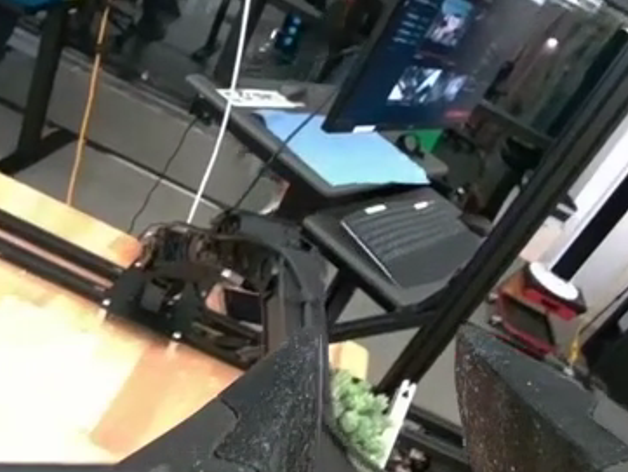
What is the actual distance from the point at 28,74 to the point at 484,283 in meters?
3.007

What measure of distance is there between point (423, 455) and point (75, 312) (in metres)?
0.544

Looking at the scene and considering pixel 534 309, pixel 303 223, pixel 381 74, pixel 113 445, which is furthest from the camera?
pixel 534 309

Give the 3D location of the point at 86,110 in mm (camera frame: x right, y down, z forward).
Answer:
(-1192, -654, 2996)

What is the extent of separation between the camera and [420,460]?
2.761ft

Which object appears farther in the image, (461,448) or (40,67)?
(40,67)

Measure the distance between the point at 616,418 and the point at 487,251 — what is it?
2.088 ft

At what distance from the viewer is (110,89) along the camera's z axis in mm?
3433

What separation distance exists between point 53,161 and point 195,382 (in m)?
2.167

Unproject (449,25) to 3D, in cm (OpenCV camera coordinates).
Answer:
(24.9, -38.6, 103.2)

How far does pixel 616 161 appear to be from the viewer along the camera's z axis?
9.872ft

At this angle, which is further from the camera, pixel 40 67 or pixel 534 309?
pixel 534 309

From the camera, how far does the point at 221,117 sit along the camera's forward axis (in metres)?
1.214

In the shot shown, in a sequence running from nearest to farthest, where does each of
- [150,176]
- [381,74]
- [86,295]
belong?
[86,295], [381,74], [150,176]

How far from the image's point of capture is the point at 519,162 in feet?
11.717

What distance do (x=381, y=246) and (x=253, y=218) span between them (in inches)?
24.63

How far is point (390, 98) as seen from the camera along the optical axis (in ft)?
3.490

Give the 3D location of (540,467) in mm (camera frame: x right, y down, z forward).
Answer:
(28, 29, 69)

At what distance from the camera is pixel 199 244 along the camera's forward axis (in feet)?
2.317

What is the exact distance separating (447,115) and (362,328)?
0.715 metres

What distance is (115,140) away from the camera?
2.976 metres

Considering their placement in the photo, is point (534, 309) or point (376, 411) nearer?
point (376, 411)

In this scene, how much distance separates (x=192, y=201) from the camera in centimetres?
284.4
